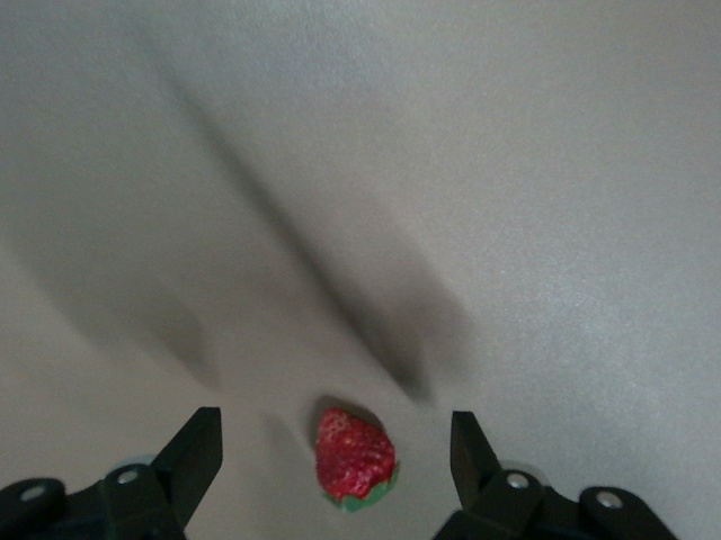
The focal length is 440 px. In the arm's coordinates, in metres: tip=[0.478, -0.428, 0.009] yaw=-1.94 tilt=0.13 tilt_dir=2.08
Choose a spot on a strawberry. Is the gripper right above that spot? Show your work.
Strawberry: at (356, 467)
Where the gripper would land: (337, 436)
Error right in the image ≈ 0.008 m
Error up in the image ≈ -0.009 m
Image right, in the arm's axes = (cos(yaw), sin(yaw)) = (cos(-1.94), sin(-1.94)) = (-0.361, -0.933)
Image up, in the arm's axes = (-sin(yaw), cos(yaw)) = (0.933, -0.361)
Move = error right × image right + error up × image up = 0.008 × (-0.361, -0.933) + (-0.009) × (0.933, -0.361) = (-0.011, -0.004) m
Target = tip + move = (0.478, -0.428) + (-0.011, -0.004) = (0.467, -0.432) m
Length of the move = √((-0.011)² + (-0.004)²) = 0.012 m
Lined up (within 0.02 m)? 0.012 < 0.02, so yes
